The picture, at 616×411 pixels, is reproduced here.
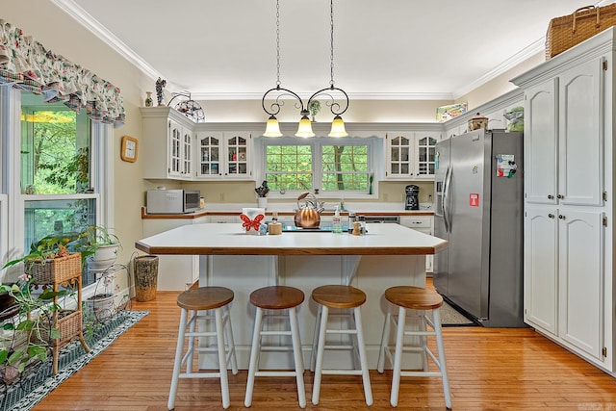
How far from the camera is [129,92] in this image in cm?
353

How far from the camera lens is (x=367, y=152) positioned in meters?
5.11

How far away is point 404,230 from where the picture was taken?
232 cm

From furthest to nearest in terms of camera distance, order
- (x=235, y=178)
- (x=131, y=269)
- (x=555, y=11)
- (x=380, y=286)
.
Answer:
(x=235, y=178) → (x=131, y=269) → (x=555, y=11) → (x=380, y=286)

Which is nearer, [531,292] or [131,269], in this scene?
[531,292]

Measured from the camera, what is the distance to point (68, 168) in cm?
275

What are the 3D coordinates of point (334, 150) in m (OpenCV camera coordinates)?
(0.41, -0.86, 5.11)

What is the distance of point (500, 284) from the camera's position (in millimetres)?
2826

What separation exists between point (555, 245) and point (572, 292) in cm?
33

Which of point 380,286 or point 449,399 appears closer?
point 449,399

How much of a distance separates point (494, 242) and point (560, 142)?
931 millimetres

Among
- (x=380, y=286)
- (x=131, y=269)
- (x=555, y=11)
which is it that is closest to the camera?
(x=380, y=286)

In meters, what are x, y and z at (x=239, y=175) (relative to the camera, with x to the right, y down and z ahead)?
(-0.98, -0.43, 4.68)

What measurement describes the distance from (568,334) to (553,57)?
6.44 feet

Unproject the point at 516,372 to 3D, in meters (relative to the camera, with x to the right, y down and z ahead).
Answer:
(1.34, 1.07, 2.10)

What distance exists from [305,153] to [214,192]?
5.00 feet

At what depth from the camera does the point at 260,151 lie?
5082 mm

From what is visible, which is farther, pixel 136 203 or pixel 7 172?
pixel 136 203

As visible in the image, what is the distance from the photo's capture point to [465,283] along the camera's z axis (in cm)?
311

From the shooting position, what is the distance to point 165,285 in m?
3.80

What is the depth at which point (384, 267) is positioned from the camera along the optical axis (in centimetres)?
206

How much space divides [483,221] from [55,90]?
3.43 metres

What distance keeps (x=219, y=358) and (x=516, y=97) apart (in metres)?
3.40
